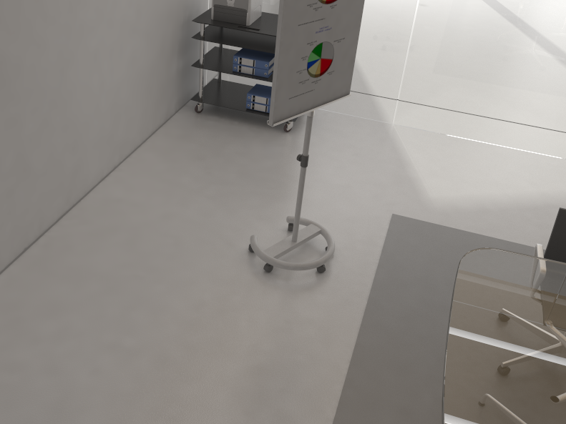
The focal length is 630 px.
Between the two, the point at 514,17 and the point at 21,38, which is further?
the point at 514,17

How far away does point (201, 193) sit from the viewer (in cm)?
464

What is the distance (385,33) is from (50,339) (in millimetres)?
3751

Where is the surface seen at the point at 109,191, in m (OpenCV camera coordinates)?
(-1.25, -0.14, 4.54)

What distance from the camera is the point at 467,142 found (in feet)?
18.8

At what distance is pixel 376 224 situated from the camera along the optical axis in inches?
178

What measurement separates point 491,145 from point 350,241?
2.13 m

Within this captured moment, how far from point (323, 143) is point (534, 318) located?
3.00 m

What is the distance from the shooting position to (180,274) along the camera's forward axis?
386 cm

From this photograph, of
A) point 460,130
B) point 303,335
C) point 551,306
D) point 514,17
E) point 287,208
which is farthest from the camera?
point 460,130

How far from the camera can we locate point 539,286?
9.61 ft

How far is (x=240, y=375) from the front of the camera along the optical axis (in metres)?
3.26

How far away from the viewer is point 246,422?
303cm

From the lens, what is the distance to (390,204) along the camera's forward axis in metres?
4.75

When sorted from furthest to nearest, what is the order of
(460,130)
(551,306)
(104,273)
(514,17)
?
(460,130) → (514,17) → (104,273) → (551,306)

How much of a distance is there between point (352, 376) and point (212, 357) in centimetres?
73

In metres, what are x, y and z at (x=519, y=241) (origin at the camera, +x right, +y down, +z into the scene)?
(1.65, 0.20, 4.51)

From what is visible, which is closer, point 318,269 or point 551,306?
point 551,306

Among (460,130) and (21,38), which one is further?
(460,130)

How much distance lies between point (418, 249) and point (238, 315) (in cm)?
139

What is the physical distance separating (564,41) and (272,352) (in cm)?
356

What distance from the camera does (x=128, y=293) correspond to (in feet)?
12.1

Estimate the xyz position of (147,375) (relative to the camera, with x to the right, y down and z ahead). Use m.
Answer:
(-0.68, 0.82, 3.20)
